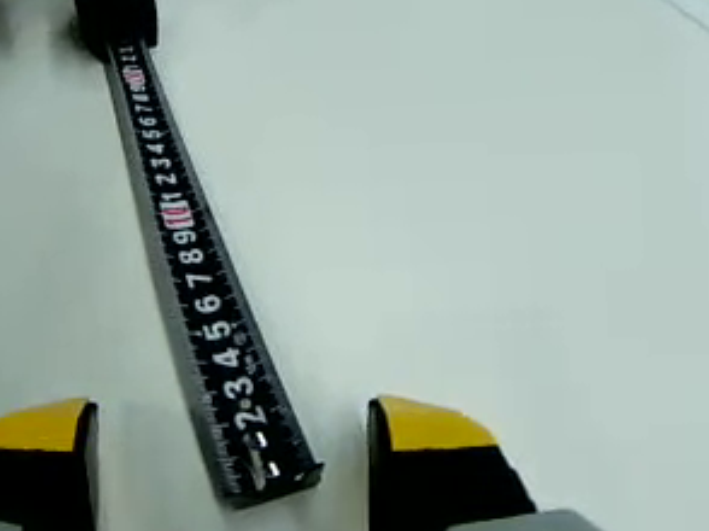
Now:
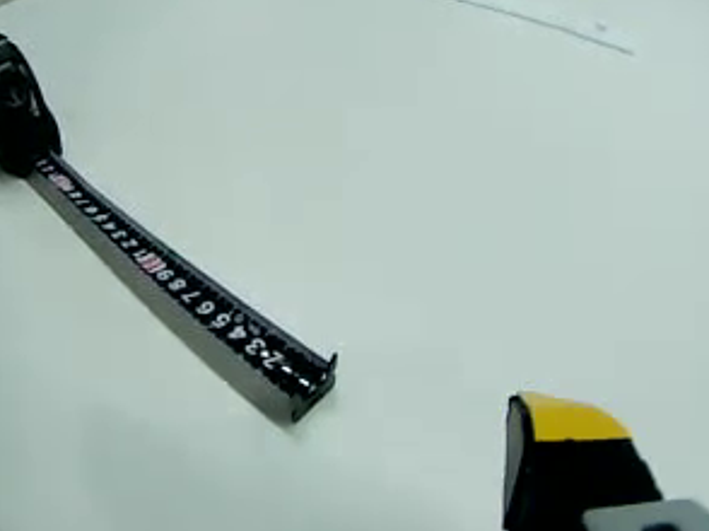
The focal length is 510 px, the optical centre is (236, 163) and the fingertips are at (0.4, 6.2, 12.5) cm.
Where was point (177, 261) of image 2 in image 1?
[207, 224]
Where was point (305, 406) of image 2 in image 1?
[254, 502]
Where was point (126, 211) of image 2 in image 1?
[184, 135]
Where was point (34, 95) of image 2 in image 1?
out of view
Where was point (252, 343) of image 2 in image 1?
[236, 382]
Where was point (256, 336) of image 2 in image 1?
[248, 374]
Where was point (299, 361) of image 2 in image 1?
[281, 438]
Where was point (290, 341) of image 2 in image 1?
[283, 404]
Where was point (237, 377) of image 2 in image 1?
[203, 414]
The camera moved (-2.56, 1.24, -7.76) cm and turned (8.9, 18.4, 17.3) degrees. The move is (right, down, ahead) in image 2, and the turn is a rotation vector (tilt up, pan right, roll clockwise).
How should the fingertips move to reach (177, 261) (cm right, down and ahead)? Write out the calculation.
In image 1: (207, 224)
Lens distortion: small
With the camera's turn undone = (207, 224) rotated by (-8.9, -18.4, -17.3) degrees = (67, 346)
Shift in x = 67 - 177 = -110 px
Pixels from centre = 67 - 236 = -169 px
Depth = (focal length × move right - pixels from centre × move ahead) / shift = (510 × (-2.56) - (-169) × (-7.76)) / (-110) = (-1305.6 - 1311.44) / (-110) = -2617.04 / (-110) = 23.8 cm
Right of the camera = (x - centre x) × depth / focal length = (177 - 236) × 23.8 / 510 = -2.8 cm
Down from the camera = (y - centre y) × depth / focal length = (261 - 163) × 23.8 / 510 = 4.6 cm
Offset = (right, down, depth) - fingertips = (-2.8, 4.6, 23.8) - (0.4, 6.2, 12.5) = (-3.2, -1.6, 11.3) cm
Between the fingers? no
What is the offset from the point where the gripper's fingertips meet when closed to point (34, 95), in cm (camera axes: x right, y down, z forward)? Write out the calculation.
In image 1: out of view, so can't triangulate
Depth ≈ 31.9 cm
Right of the camera ≈ -13.4 cm
Down from the camera ≈ -4.6 cm
Offset = (right, down, depth) - fingertips = (-13.4, -4.6, 31.9) - (0.4, 6.2, 12.5) = (-13.8, -10.8, 19.4) cm
Between the fingers? no
